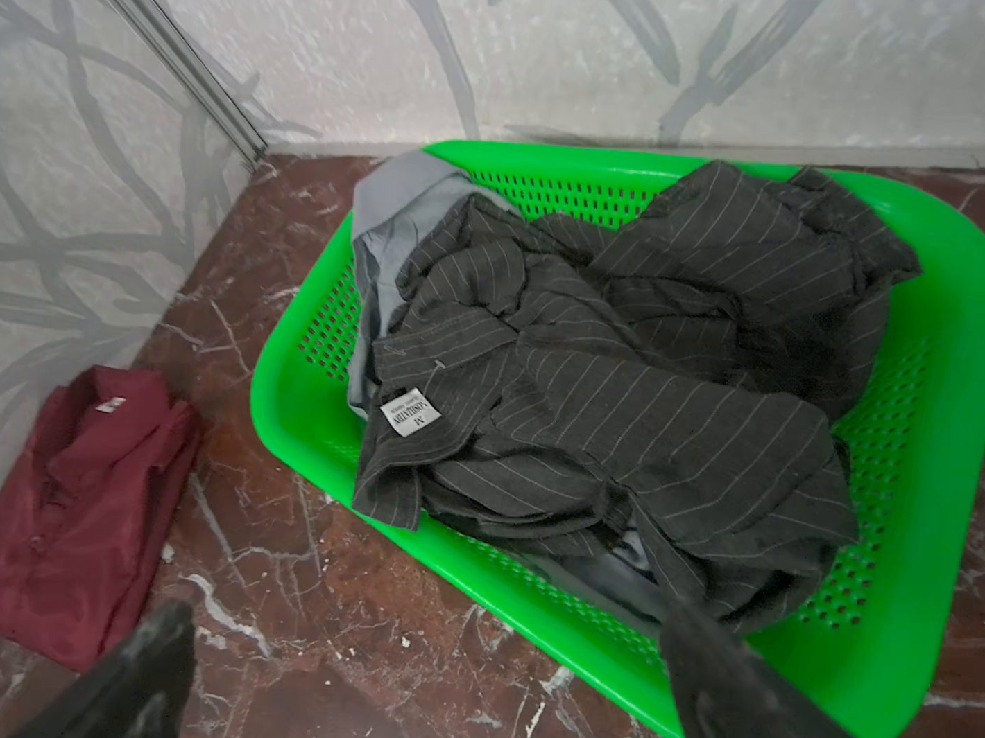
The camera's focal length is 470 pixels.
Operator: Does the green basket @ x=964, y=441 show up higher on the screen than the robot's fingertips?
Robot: yes
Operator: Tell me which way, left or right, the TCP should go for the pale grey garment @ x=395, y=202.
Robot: left
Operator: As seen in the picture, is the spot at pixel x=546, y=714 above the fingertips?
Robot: no
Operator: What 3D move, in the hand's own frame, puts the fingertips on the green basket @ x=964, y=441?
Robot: right by 0.213m, then down by 0.023m, then forward by 0.085m
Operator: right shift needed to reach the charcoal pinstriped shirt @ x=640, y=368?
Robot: yes
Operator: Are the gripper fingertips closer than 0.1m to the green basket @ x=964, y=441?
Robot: no
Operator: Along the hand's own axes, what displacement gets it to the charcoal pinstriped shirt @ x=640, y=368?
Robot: right by 0.113m, then down by 0.025m, then forward by 0.147m
